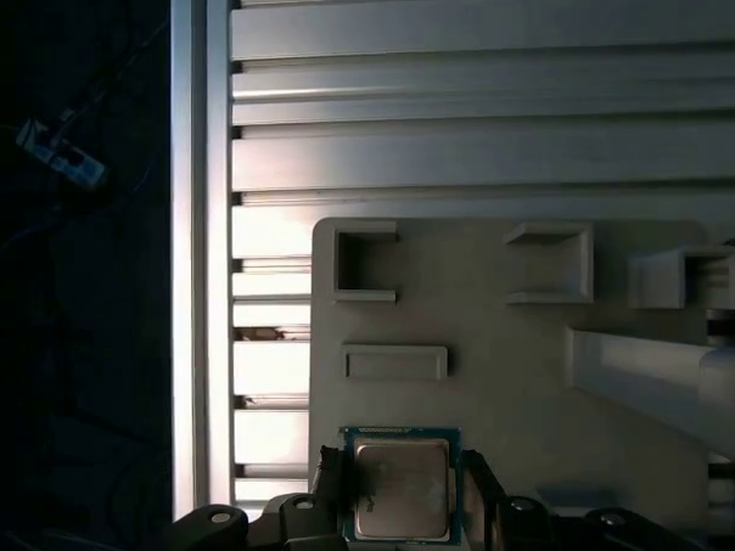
is the camera less than 68 centimetres away from the spot at pixel x=598, y=214
yes
How far off is the grey tray at x=511, y=389 from whoever took this picture?
26.4 centimetres
Looking at this photo, is the spot at pixel x=420, y=537 or the spot at pixel x=240, y=110 farther from where the picture was taken?
the spot at pixel x=240, y=110
